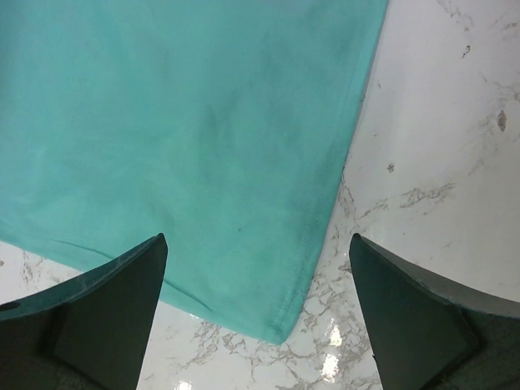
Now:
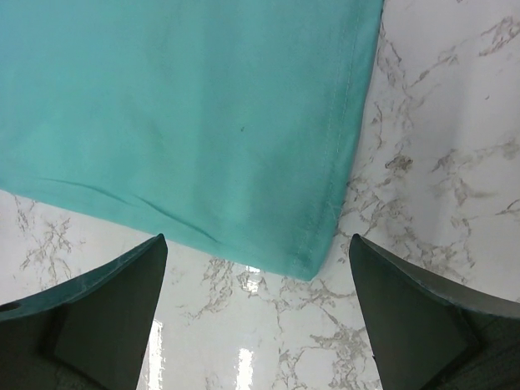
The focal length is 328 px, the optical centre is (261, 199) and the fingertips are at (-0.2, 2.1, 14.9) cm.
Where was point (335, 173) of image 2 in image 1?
[305, 270]
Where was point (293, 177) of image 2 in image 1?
[274, 269]
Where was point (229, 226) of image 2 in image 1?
[221, 299]
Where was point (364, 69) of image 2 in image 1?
[329, 202]
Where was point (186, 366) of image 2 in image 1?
out of view
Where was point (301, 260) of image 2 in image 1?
[275, 330]
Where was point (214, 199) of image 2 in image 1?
[211, 277]
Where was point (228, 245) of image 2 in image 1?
[218, 313]
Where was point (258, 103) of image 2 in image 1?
[253, 214]
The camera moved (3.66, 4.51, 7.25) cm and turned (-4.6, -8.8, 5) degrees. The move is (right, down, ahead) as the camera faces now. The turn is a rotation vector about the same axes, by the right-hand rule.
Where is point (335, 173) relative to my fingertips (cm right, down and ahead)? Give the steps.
In image 1: (305, 270)
Lens distortion: small
With the camera's turn undone = (305, 270) rotated by (4.6, 8.8, -5) degrees = (362, 238)
Disparity in y = 238 - 173 = 65 px
Pixels from centre = 238 - 199 = 39 px
Depth = (focal length · move down - pixels from centre · move ahead) / disparity = (328 · 4.51 - 39 · 7.25) / 65 = (1479.28 - 282.75) / 65 = 1196.53 / 65 = 18.4 cm
Right of the camera = (x - centre x) · depth / focal length = (335 - 261) · 18.4 / 328 = 4.2 cm
Down from the camera = (y - centre y) · depth / focal length = (173 - 199) · 18.4 / 328 = -1.5 cm
Offset = (right, down, depth) - fingertips = (4.2, -1.5, 18.4) - (-0.2, 2.1, 14.9) = (4.4, -3.6, 3.5) cm
Is that point where the fingertips would close? no
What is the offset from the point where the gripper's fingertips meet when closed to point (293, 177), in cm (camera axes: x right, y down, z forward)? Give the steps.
In image 1: (274, 269)
Lens distortion: small
With the camera's turn undone = (274, 269) rotated by (4.6, 8.8, -5) degrees = (330, 239)
Disparity in y = 239 - 177 = 62 px
Pixels from centre = 239 - 199 = 40 px
Depth = (focal length · move down - pixels from centre · move ahead) / disparity = (328 · 4.51 - 40 · 7.25) / 62 = (1479.28 - 290) / 62 = 1189.28 / 62 = 19.2 cm
Right of the camera = (x - centre x) · depth / focal length = (293 - 261) · 19.2 / 328 = 1.9 cm
Down from the camera = (y - centre y) · depth / focal length = (177 - 199) · 19.2 / 328 = -1.3 cm
Offset = (right, down, depth) - fingertips = (1.9, -1.3, 19.2) - (-0.2, 2.1, 14.9) = (2.1, -3.4, 4.3) cm
Is that point where the fingertips would close? no
